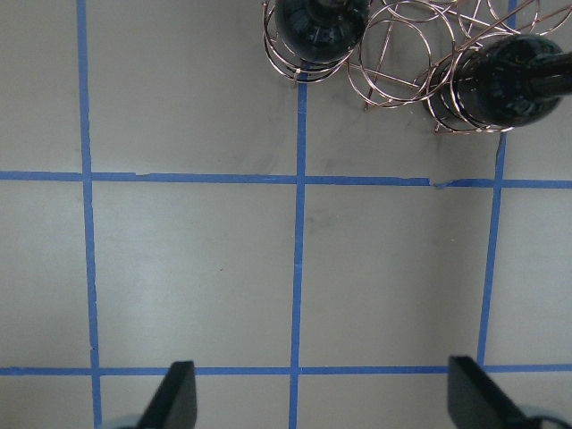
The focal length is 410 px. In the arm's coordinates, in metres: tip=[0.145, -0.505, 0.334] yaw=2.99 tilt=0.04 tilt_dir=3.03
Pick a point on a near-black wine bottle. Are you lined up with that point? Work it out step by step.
Near-black wine bottle: pixel (320, 30)
Where the gripper would land: (288, 238)
Error right in the image: about 0.021 m
Error up in the image: about 0.176 m
Image right, in the arm's axes = (cos(yaw), sin(yaw)) = (cos(2.99), sin(2.99)) = (-0.989, 0.151)
Image up, in the arm's axes = (-sin(yaw), cos(yaw)) = (-0.151, -0.989)
Move = error right * image right + error up * image up = 0.021 * (-0.989, 0.151) + 0.176 * (-0.151, -0.989) = (-0.047, -0.171) m
Target = tip + move = (0.145, -0.505) + (-0.047, -0.171) = (0.098, -0.676) m
Distance to move = sqrt((-0.047)^2 + (-0.171)^2) = 0.177 m
Lined up (within 0.02 m)? 0.177 >= 0.02, so no
